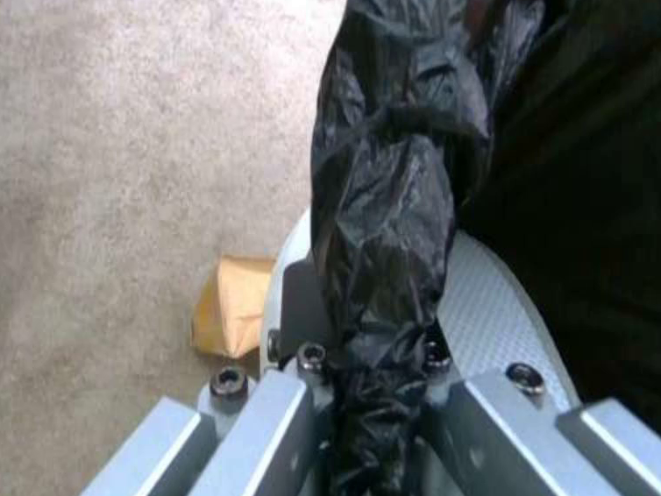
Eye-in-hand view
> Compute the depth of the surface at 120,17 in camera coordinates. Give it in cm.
Roughly 66.5cm
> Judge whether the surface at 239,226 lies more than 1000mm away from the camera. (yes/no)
No
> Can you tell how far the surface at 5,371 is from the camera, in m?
Roughly 0.411m
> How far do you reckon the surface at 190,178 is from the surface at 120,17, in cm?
Roughly 25.4cm
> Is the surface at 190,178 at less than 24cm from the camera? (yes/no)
No
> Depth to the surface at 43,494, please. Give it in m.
Roughly 0.384m
